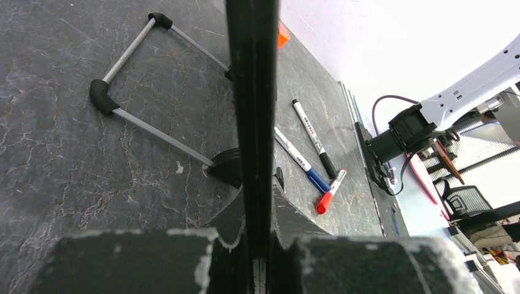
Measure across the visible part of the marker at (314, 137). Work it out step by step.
True span ≈ 13.9 cm
Opposite edges: (295, 99), (334, 177)
Apparent span = √((334 − 295)² + (177 − 99)²) = 87 px
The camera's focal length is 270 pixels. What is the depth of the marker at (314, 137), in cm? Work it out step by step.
Depth = focal length × true span / apparent span = 270 × 13.9 / 87 = 43.1 cm
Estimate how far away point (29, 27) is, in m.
0.172
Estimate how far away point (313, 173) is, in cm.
34.3
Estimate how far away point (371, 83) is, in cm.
83.9
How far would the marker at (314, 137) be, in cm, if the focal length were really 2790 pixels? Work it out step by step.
Depth = focal length × true span / apparent span = 2790 × 13.9 / 87 = 445.8 cm
